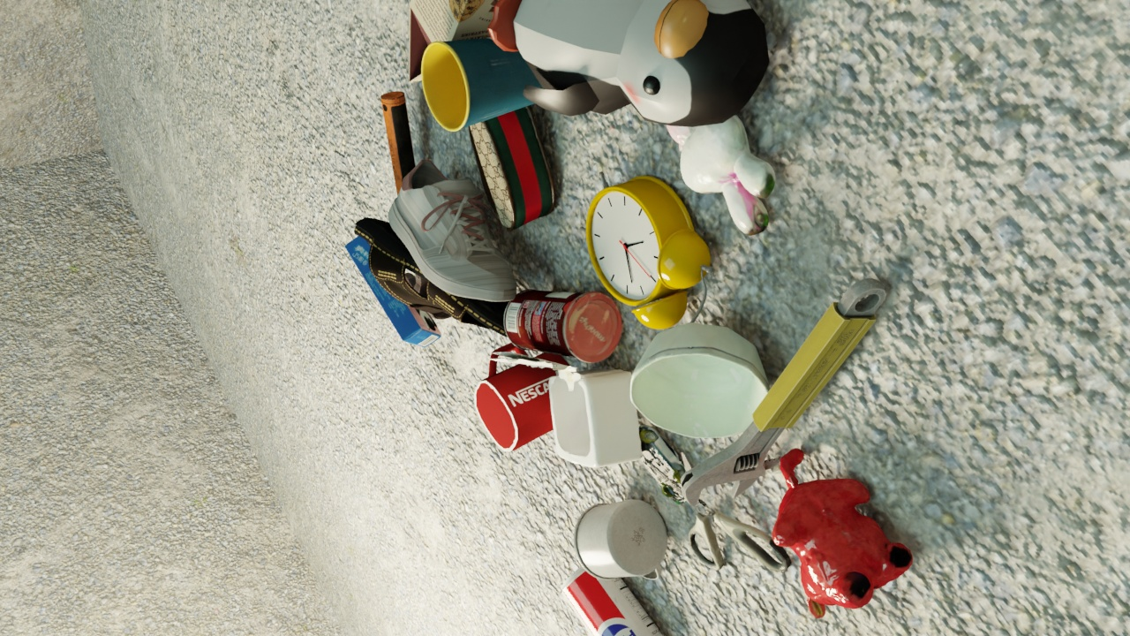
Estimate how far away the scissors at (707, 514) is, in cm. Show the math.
Edge pixels: (643, 457), (788, 568)
Real span across the line of sight ≈ 17.7 cm
Span in pixels = √((788 - 643)² + (568 - 457)²) = 183 px
Focal length ≈ 810 px
Distance from the camera = focal length × real span / span in pixels = 810 × 17.7 / 183 = 78.3 cm
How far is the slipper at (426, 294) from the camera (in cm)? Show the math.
Edge pixels: (354, 230), (505, 333)
Real span across the line of sight ≈ 21.9 cm
Span in pixels = √((505 - 354)² + (333 - 230)²) = 183 px
Distance from the camera = focal length × real span / span in pixels = 810 × 21.9 / 183 = 96.9 cm
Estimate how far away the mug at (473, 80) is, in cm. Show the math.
Edge pixels: (421, 83), (540, 83)
Real span across the line of sight ≈ 10.9 cm
Span in pixels = 540 - 421 = 119 px
Distance from the camera = focal length × real span / span in pixels = 810 × 10.9 / 119 = 74.2 cm
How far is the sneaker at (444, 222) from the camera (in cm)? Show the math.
Edge pixels: (420, 161), (510, 300)
Real span across the line of sight ≈ 18.6 cm
Span in pixels = √((510 - 420)² + (300 - 161)²) = 166 px
Distance from the camera = focal length × real span / span in pixels = 810 × 18.6 / 166 = 90.8 cm
